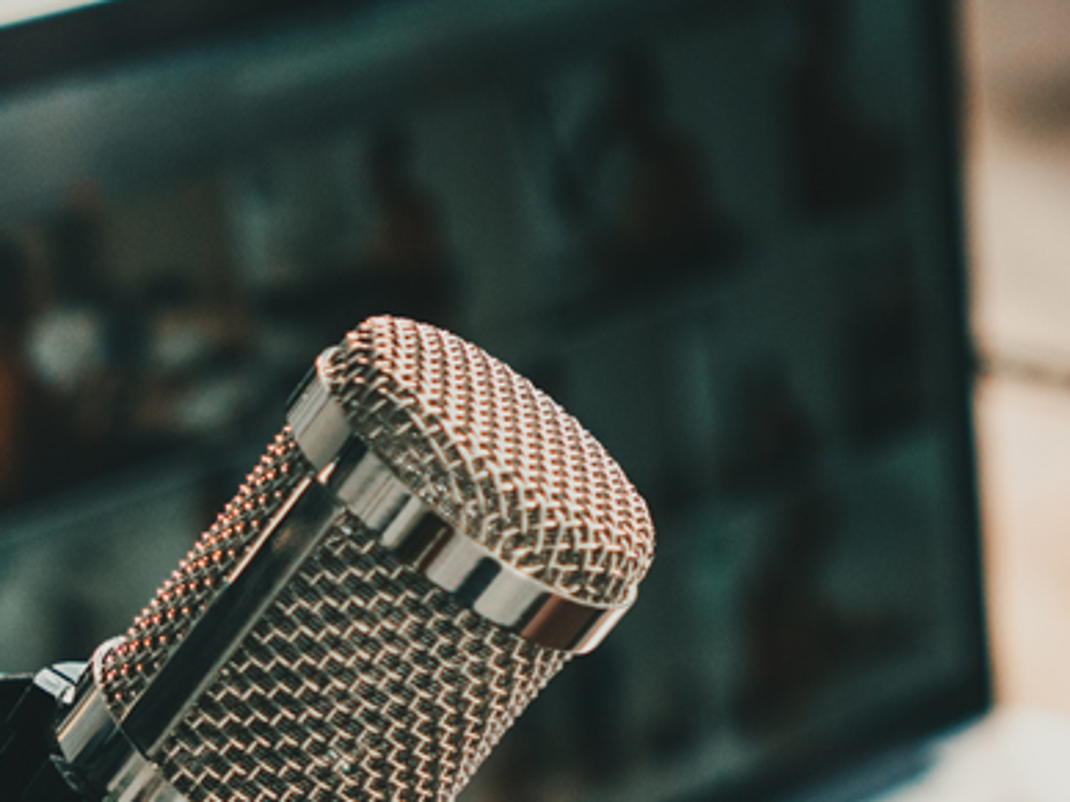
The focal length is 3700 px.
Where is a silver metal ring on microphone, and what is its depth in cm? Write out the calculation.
Position in the image: (437, 533)
Opposite edges: (288, 414), (588, 651)
Span in the image = √((588 − 288)² + (651 − 414)²) = 382 px
Physical span ≈ 5.0 cm
Depth = focal length × physical span / span in the image = 3700 × 5.0 / 382 = 48.4 cm
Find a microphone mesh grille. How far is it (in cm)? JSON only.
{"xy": [381, 629], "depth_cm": 49.4}
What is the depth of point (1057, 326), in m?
1.321
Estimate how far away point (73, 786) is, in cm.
51.3
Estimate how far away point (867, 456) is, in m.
1.003
